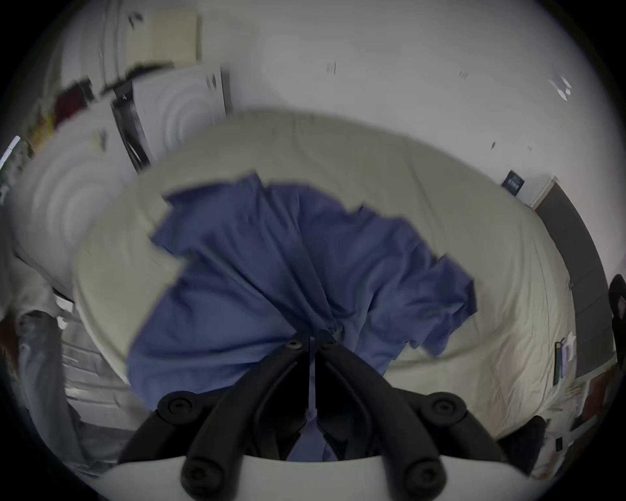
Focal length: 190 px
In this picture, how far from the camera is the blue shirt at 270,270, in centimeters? 23.0 centimeters.
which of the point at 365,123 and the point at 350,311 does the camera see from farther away The point at 365,123.
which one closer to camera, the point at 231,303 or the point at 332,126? The point at 231,303.
